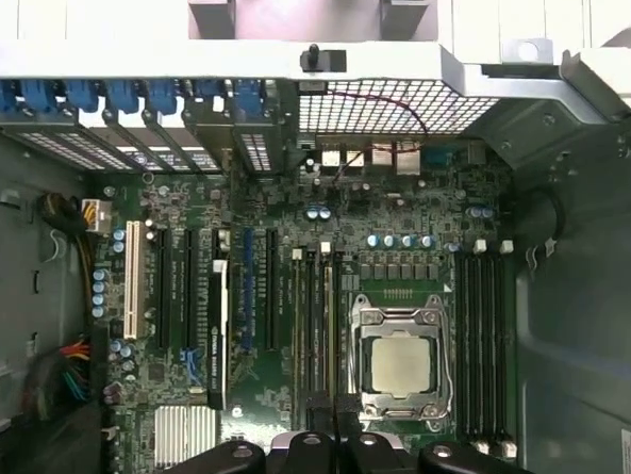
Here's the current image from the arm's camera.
Input: Pixel (111, 272) and pixel (199, 128): which one is nearer to the camera? Return JSON.
Output: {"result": "pixel (199, 128)"}
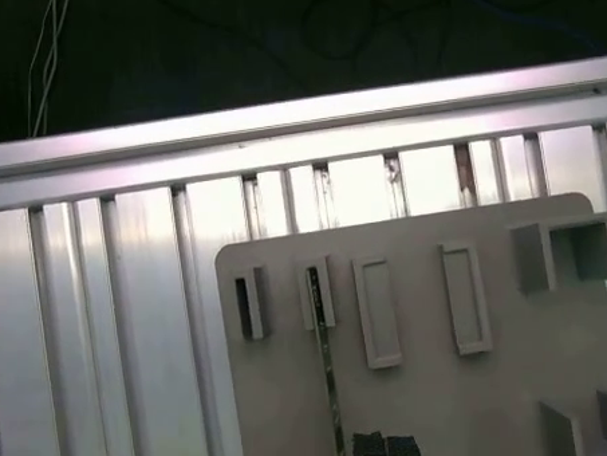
Input: Pixel (224, 47) and pixel (564, 234): which one is nearer to the camera? Return JSON.
Output: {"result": "pixel (564, 234)"}
